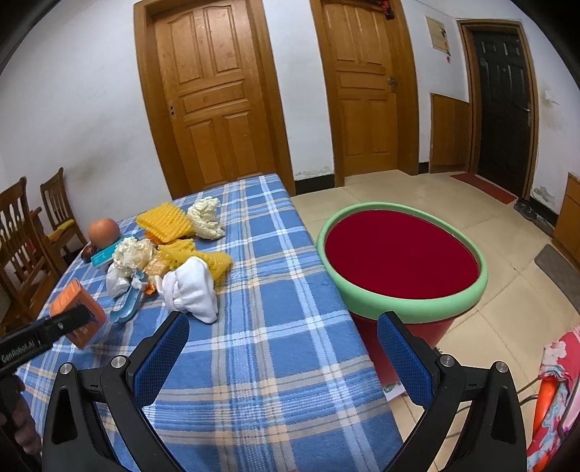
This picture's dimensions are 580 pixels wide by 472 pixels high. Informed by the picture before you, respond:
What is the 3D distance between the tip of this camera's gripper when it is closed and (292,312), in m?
0.07

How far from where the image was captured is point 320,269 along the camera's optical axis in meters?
0.23

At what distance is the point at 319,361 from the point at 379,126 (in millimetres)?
2261

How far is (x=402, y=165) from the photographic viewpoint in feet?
6.58

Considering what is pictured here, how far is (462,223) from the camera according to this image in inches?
45.86

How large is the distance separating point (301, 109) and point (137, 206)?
1488 millimetres

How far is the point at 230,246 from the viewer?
0.970ft

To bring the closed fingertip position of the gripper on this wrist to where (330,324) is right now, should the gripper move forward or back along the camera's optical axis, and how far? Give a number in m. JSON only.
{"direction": "forward", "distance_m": 0.047}

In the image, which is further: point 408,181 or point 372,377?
point 408,181

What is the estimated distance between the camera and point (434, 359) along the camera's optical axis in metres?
0.06

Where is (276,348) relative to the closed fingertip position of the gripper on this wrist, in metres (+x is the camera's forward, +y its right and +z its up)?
(0.036, -0.008, -0.043)

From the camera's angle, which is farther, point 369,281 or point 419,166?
point 419,166

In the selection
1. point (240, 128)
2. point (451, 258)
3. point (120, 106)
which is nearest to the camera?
point (451, 258)

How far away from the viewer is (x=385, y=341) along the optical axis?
96 millimetres

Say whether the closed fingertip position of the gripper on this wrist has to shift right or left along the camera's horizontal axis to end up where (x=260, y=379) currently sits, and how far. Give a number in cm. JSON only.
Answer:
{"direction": "left", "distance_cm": 2.0}

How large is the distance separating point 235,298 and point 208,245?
0.12 metres

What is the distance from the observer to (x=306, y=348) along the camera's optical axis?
16.2 cm

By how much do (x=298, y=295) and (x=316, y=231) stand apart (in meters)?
1.15

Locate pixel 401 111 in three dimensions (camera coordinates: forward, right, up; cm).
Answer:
(168.8, 114.5, 134.3)

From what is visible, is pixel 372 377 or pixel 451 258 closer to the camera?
pixel 372 377

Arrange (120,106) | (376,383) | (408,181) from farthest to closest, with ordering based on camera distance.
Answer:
(408,181), (120,106), (376,383)

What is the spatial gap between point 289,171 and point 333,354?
167.0 cm

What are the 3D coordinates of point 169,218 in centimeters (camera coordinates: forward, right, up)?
(31.0, -17.7, 4.5)

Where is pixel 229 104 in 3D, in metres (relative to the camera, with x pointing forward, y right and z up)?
(1.471, -0.443, 1.140)

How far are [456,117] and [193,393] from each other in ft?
9.39

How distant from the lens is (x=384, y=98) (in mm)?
1642

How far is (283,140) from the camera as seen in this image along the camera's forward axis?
1.54 meters
